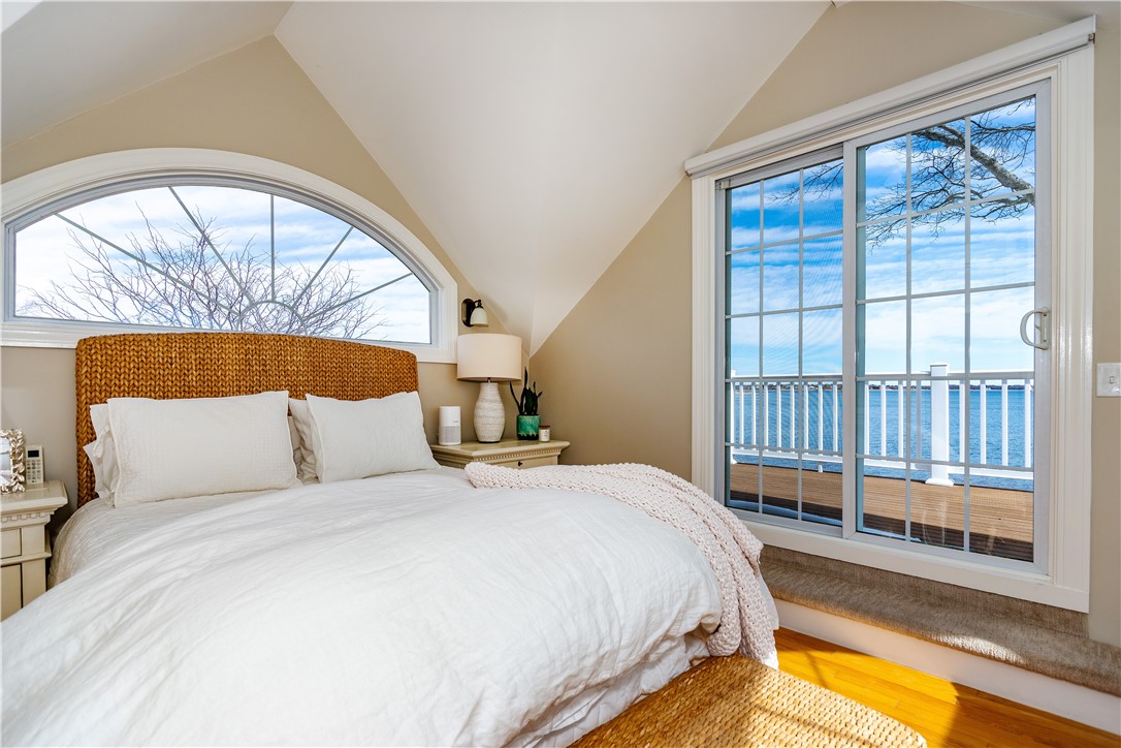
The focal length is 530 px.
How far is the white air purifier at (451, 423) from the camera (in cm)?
341.1
